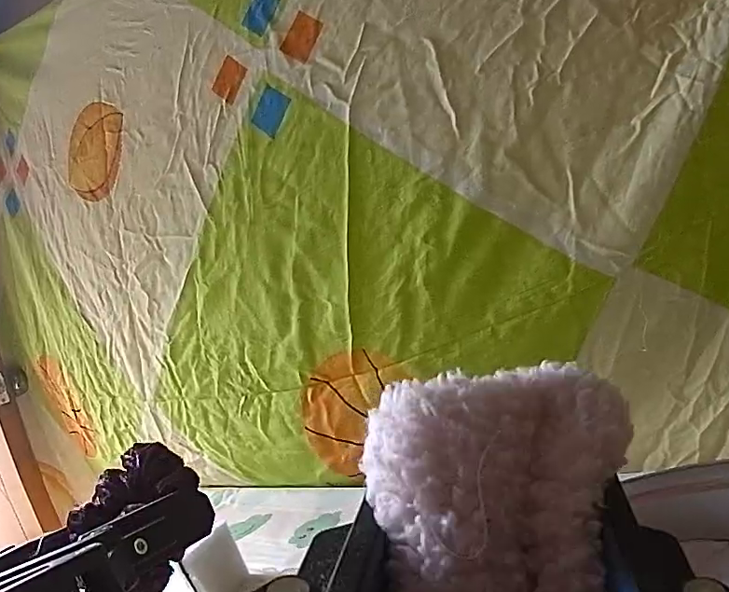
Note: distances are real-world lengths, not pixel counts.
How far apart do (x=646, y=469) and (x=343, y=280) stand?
0.306 meters

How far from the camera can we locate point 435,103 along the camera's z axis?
0.422 metres

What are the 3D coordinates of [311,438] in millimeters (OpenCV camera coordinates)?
(-55, 140, 560)

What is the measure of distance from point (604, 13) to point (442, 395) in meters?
0.358

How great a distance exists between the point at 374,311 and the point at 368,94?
0.594 feet

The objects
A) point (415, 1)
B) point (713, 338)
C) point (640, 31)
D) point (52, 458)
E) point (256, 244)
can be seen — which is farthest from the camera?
point (52, 458)

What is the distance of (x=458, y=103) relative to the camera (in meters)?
0.413

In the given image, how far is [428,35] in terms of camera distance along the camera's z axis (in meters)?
0.416

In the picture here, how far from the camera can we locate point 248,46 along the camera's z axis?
50.5 cm

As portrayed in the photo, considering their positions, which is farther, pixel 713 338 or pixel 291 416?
pixel 291 416

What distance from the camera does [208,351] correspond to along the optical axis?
60.2 cm

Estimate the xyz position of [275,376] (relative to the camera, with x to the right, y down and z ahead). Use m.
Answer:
(-0.089, 0.077, 0.559)

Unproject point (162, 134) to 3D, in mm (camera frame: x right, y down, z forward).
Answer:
(-226, -174, 582)

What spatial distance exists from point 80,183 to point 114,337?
0.670 ft

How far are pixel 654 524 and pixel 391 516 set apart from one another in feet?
0.870

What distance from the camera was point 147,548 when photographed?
16.4 centimetres

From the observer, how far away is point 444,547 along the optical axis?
9.0cm

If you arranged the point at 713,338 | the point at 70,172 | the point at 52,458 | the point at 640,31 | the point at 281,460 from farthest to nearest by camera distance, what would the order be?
1. the point at 52,458
2. the point at 70,172
3. the point at 281,460
4. the point at 713,338
5. the point at 640,31

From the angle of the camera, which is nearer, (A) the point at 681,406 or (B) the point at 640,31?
(B) the point at 640,31

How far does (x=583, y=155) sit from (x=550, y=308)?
118 mm

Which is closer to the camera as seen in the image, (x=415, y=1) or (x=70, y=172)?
(x=415, y=1)

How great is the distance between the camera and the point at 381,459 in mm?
105

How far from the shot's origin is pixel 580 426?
0.099 m
